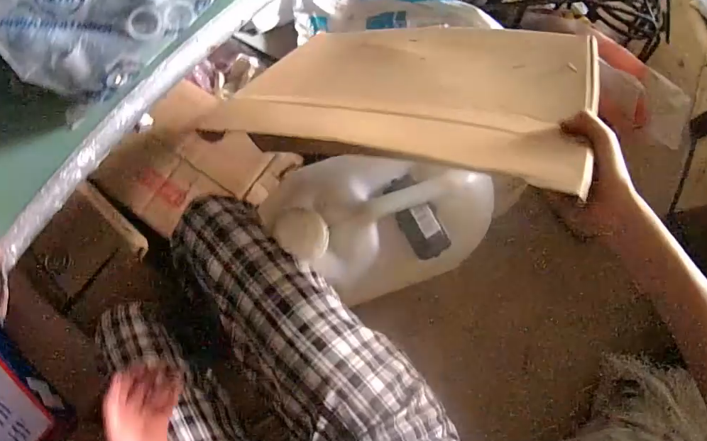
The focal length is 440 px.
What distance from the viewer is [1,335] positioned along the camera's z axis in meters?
0.521

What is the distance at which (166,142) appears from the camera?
0.752 m

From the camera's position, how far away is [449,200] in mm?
541

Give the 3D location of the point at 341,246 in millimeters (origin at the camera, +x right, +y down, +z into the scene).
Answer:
(-15, 33, 545)

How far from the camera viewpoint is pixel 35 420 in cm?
50.7

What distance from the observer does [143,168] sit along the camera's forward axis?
746 mm

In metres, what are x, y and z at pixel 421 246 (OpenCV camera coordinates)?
(0.089, 0.032, 0.564)

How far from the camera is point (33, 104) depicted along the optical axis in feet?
1.049

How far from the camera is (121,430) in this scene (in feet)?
1.098

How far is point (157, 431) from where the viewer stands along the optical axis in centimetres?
38.0

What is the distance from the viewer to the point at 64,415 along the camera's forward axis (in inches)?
21.17
